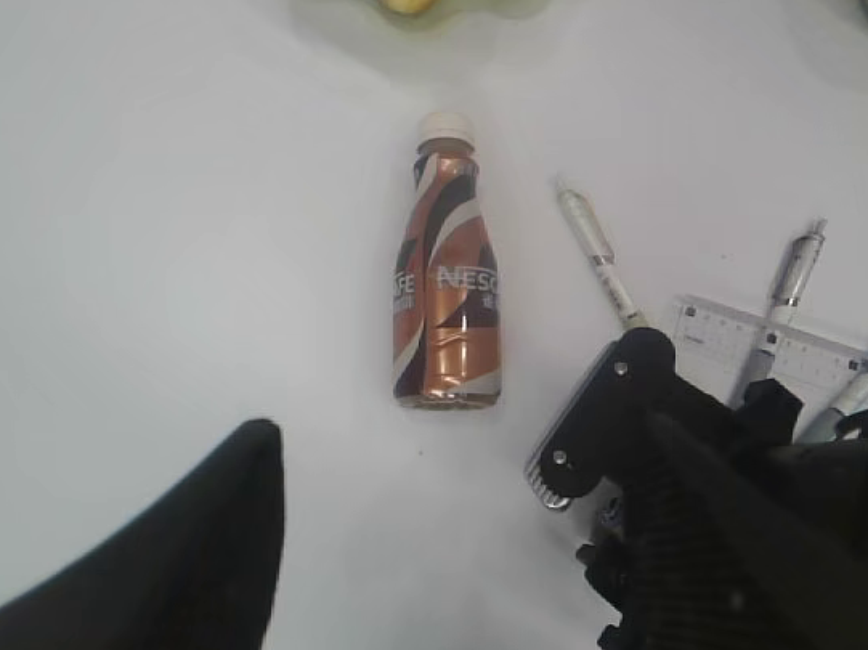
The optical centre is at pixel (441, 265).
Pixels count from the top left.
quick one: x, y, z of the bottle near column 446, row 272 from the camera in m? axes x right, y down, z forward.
(0.002, 0.003, 0.407)

